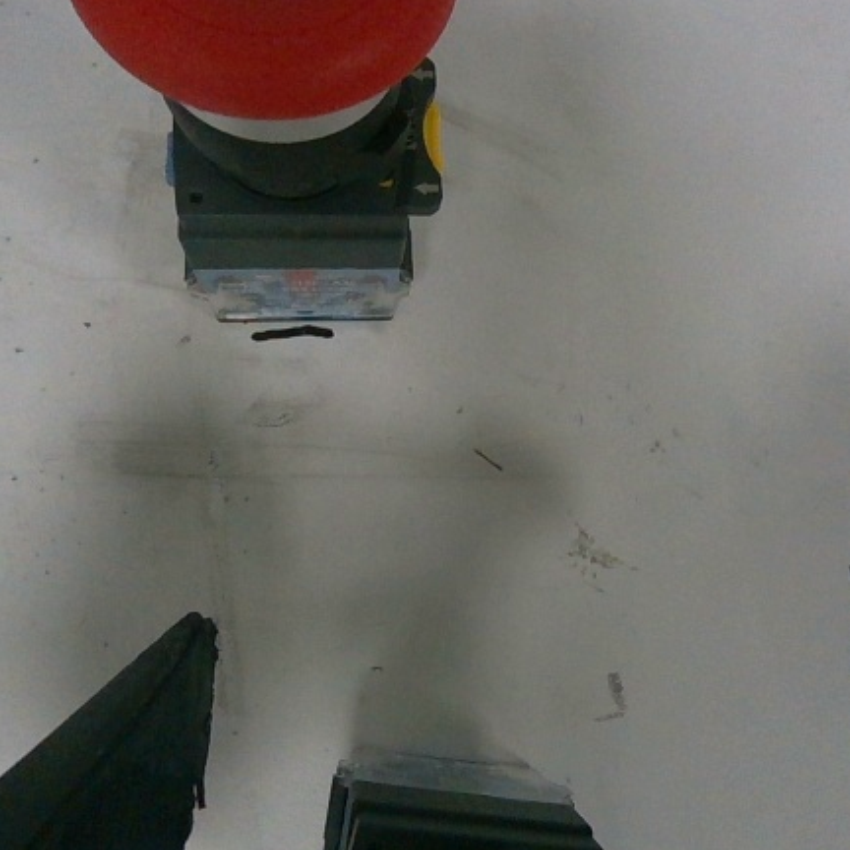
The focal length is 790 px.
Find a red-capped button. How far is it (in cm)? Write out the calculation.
Position in the image: (252, 38)
Edges: (97, 39), (437, 39)
Apparent size = 437 - 97 = 340 px
Real size ≈ 3.2 cm
Depth = focal length · real size / apparent size = 790 · 3.2 / 340 = 7.4 cm
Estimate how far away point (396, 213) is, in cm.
11.0
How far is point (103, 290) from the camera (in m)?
0.142
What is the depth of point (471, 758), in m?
0.134
